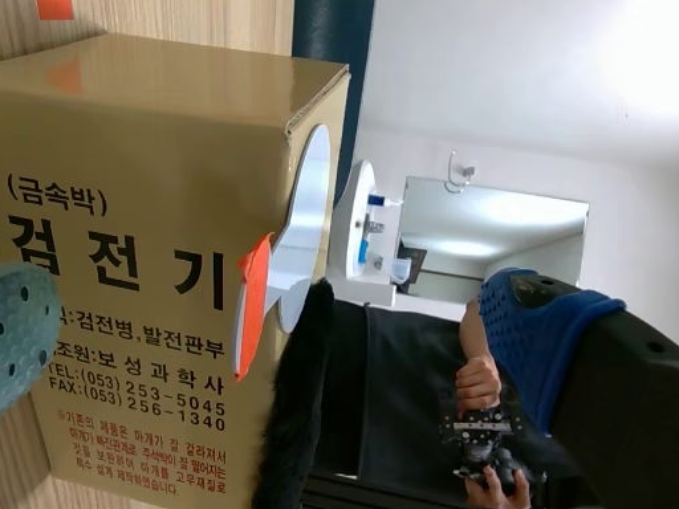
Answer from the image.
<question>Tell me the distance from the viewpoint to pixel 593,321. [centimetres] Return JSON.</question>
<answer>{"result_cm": 8.7}</answer>
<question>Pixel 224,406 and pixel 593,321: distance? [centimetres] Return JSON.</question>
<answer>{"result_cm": 13.4}</answer>
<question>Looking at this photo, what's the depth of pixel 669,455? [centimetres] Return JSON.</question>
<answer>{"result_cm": 7.0}</answer>
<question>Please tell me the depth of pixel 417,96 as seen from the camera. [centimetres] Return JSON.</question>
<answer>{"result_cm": 219.5}</answer>
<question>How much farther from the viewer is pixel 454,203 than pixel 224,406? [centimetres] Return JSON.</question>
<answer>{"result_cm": 257.5}</answer>
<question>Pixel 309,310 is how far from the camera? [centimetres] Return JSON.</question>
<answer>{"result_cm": 20.0}</answer>
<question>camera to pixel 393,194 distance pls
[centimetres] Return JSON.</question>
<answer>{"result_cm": 264.1}</answer>
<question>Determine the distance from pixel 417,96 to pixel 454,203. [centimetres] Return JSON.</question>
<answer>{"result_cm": 74.0}</answer>
